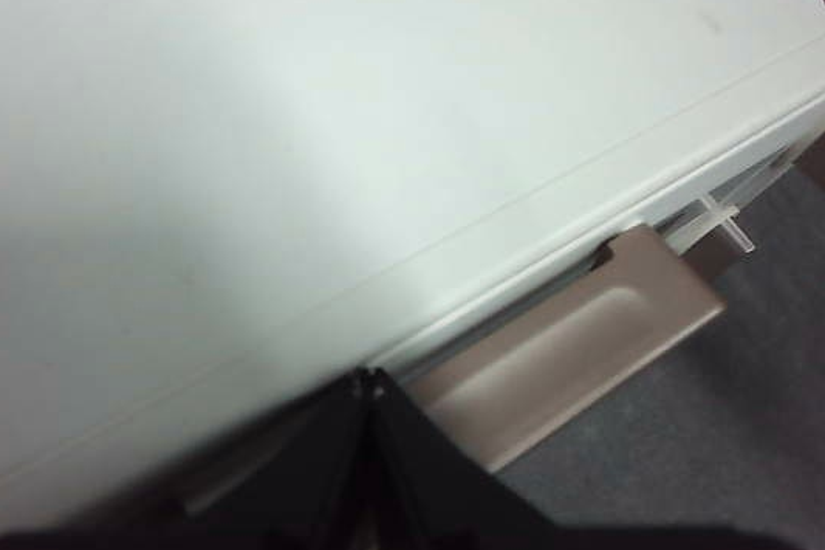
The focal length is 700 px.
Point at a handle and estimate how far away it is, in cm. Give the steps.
Pixel: (565, 352)
Edge pixels: (536, 307), (600, 396)
Span in pixels = √((600 − 536)² + (396 − 307)²) = 110 px
Physical span ≈ 2.3 cm
Distance from the camera = focal length × physical span / span in pixels = 700 × 2.3 / 110 = 14.6 cm
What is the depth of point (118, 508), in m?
0.122
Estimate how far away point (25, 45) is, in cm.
15.3
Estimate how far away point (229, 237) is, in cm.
14.0
